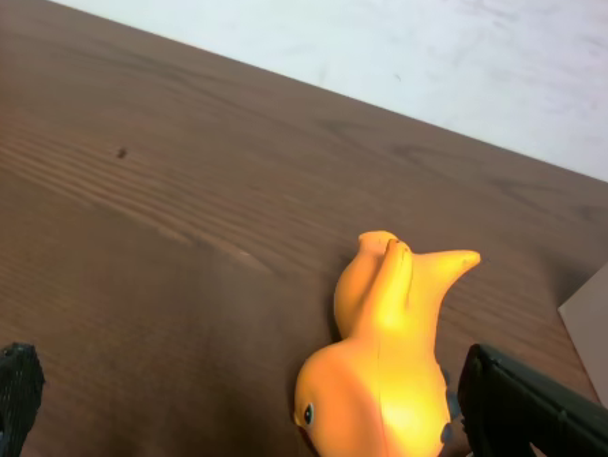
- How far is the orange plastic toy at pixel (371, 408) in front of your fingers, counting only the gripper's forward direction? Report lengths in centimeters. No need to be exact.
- Looks like 6 centimeters.
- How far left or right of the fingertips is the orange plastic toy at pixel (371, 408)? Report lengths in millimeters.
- 54 millimeters to the right, more or less.
